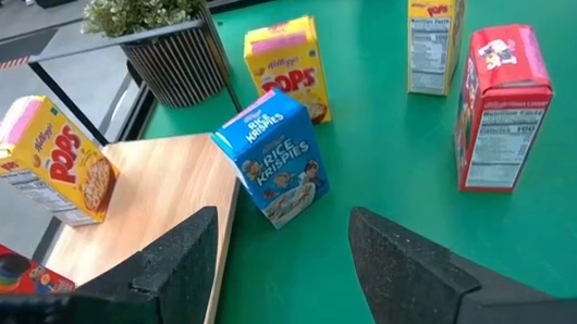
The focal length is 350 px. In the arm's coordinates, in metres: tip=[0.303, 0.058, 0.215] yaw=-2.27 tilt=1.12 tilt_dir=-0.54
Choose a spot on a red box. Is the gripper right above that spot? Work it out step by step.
Red box: at (506, 92)
Going straight down, the gripper lands: below the picture
Error right in the picture ≈ 0.137 m
Error up in the picture ≈ 0.131 m
Picture right, in the arm's axes = (cos(yaw), sin(yaw)) = (cos(-2.27), sin(-2.27)) = (-0.644, -0.765)
Picture up, in the arm's axes = (-sin(yaw), cos(yaw)) = (0.765, -0.644)
Move = error right * picture right + error up * picture up = 0.137 * (-0.644, -0.765) + 0.131 * (0.765, -0.644) = (0.012, -0.189) m
Goal = tip + move = (0.303, 0.058) + (0.012, -0.189) = (0.315, -0.131) m
Distance to move = sqrt(0.012^2 + (-0.189)^2) = 0.189 m
Lined up (within 0.02 m)? 0.189 >= 0.02, so no
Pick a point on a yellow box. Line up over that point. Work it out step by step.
Yellow box: at (39, 154)
Going straight down, the gripper lands: below the picture
Error right in the picture ≈ -0.230 m
Error up in the picture ≈ 0.154 m
Picture right, in the arm's axes = (cos(yaw), sin(yaw)) = (cos(-2.27), sin(-2.27)) = (-0.644, -0.765)
Picture up, in the arm's axes = (-sin(yaw), cos(yaw)) = (0.765, -0.644)
Move = error right * picture right + error up * picture up = -0.230 * (-0.644, -0.765) + 0.154 * (0.765, -0.644) = (0.266, 0.077) m
Goal = tip + move = (0.303, 0.058) + (0.266, 0.077) = (0.569, 0.135) m
Distance to move = sqrt(0.266^2 + 0.077^2) = 0.277 m
Lined up before moving (within 0.02 m)? 0.277 >= 0.02, so no
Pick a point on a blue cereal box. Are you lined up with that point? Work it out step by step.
Blue cereal box: at (265, 139)
Going straight down, the gripper lands: below the picture
Error right in the picture ≈ -0.031 m
Error up in the picture ≈ 0.139 m
Picture right, in the arm's axes = (cos(yaw), sin(yaw)) = (cos(-2.27), sin(-2.27)) = (-0.644, -0.765)
Picture up, in the arm's axes = (-sin(yaw), cos(yaw)) = (0.765, -0.644)
Move = error right * picture right + error up * picture up = -0.031 * (-0.644, -0.765) + 0.139 * (0.765, -0.644) = (0.126, -0.066) m
Goal = tip + move = (0.303, 0.058) + (0.126, -0.066) = (0.429, -0.008) m
Distance to move = sqrt(0.126^2 + (-0.066)^2) = 0.142 m
Lined up (within 0.02 m)? 0.142 >= 0.02, so no
